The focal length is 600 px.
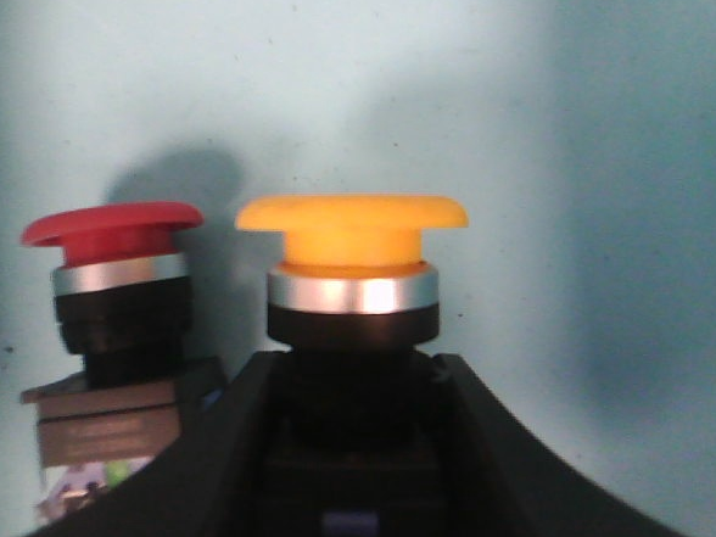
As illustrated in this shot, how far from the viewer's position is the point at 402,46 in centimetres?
16.4

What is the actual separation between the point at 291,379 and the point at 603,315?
0.092 m

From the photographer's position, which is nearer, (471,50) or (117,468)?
(117,468)

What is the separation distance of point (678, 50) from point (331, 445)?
5.30 inches

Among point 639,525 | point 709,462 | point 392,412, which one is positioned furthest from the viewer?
point 709,462

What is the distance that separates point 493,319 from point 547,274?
18 millimetres

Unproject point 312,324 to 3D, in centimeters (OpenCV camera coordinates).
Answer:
(-0.7, 0.9, 9.7)

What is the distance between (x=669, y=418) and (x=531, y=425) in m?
0.033

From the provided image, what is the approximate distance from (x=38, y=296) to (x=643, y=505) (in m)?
0.169

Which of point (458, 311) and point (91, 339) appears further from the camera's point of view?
point (458, 311)

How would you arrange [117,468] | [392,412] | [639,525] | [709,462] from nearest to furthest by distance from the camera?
[639,525] < [392,412] < [117,468] < [709,462]

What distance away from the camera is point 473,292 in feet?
0.521

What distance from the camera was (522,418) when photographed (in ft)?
0.511

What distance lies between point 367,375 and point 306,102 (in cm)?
9.5

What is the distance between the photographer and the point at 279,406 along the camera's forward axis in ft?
0.307

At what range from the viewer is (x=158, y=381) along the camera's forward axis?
13.0 centimetres

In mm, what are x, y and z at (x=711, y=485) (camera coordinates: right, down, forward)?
(87, 53, 150)

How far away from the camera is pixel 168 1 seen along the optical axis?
6.71 inches

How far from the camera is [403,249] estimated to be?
0.102 m

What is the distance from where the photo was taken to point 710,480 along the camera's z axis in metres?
0.150

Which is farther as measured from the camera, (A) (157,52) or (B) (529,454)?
(A) (157,52)

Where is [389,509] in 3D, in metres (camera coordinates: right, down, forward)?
(0.004, 0.034, 0.087)

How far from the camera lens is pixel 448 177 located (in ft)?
0.527
